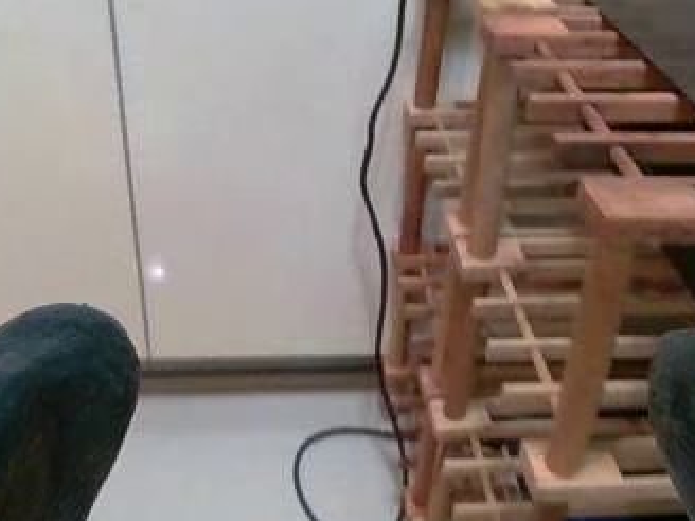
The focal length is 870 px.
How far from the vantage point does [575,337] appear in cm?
43.9

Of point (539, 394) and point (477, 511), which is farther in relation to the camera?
point (477, 511)

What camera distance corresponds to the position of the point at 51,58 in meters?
0.82

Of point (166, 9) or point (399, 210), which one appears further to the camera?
point (399, 210)

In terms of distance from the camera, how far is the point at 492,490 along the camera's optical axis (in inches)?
28.50

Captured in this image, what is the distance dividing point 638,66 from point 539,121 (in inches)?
2.39

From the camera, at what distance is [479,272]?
0.65 m

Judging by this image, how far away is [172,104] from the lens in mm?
864

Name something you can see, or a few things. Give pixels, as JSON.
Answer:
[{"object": "black cable", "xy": [378, 342]}]

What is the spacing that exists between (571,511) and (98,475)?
0.46 meters

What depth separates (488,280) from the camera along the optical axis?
659 mm

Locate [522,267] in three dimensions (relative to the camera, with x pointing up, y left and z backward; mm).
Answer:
(-6, -130, -651)

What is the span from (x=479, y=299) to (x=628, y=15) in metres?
0.24

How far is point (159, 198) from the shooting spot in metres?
0.93

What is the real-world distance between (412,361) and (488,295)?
366 millimetres

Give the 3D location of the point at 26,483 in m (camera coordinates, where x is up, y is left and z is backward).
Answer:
(-0.019, 0.027, -0.073)

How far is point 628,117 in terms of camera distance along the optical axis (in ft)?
1.48

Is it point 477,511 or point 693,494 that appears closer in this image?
point 693,494
